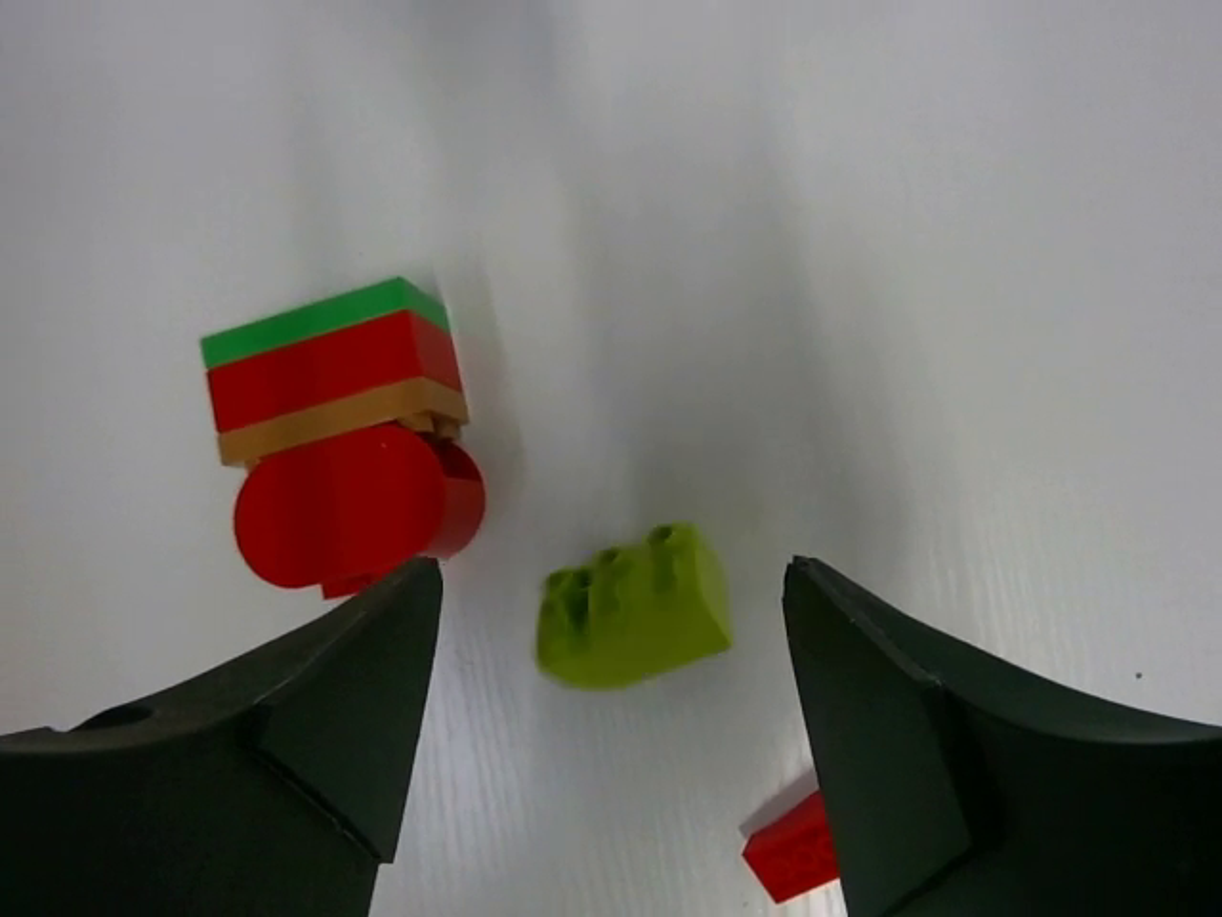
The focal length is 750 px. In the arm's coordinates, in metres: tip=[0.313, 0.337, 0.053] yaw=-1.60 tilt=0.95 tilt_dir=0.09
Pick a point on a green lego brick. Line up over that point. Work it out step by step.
Green lego brick: at (638, 612)
Where the gripper would land: (643, 566)
Offset right in the picture ~ -0.001 m
Offset up in the picture ~ -0.011 m
Picture right, in the arm's axes = (cos(yaw), sin(yaw)) = (cos(-1.60), sin(-1.60)) = (-0.029, -1.000)
Picture up, in the arm's axes = (-sin(yaw), cos(yaw)) = (1.000, -0.029)
Move = offset right * picture right + offset up * picture up = -0.001 * (-0.029, -1.000) + (-0.011) * (1.000, -0.029) = (-0.011, 0.001) m
Target = tip + move = (0.313, 0.337) + (-0.011, 0.001) = (0.302, 0.338) m
Distance to move = sqrt((-0.011)**2 + 0.001**2) = 0.011 m
Lined up before the move (within 0.02 m)? 0.011 < 0.02, so yes
